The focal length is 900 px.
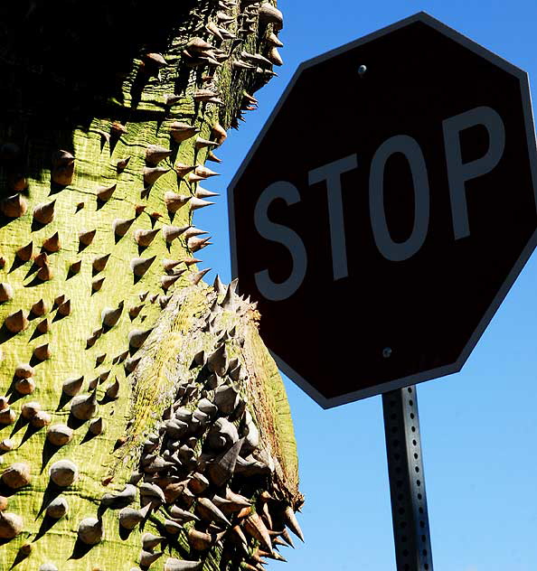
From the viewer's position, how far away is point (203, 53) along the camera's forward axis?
60.2 inches

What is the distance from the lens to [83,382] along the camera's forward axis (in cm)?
128

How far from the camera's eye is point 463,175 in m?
1.95

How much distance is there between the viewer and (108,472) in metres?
1.26

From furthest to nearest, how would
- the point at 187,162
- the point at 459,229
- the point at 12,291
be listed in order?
the point at 459,229 > the point at 187,162 > the point at 12,291

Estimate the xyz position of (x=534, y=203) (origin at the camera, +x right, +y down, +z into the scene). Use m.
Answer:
(0.54, -0.17, 1.83)

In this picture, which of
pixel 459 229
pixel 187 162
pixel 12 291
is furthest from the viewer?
pixel 459 229

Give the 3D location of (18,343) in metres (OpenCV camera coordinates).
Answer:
(-0.36, 0.08, 1.29)

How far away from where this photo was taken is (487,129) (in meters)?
1.93

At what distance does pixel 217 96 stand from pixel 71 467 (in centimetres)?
72

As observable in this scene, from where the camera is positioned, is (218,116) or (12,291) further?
(218,116)

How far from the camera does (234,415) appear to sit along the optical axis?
4.36 feet

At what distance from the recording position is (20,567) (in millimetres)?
1194

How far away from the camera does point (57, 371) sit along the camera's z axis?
1281mm

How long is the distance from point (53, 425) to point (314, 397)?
0.89 m

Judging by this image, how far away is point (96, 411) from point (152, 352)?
0.42 ft

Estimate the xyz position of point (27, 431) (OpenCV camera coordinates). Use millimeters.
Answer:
(-335, 203, 1249)

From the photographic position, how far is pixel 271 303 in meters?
2.22

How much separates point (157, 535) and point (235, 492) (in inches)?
5.3

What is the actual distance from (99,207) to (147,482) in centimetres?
43

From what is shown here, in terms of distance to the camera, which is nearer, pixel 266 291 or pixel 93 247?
pixel 93 247

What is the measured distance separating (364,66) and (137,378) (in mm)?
1181

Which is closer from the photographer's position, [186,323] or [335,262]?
[186,323]
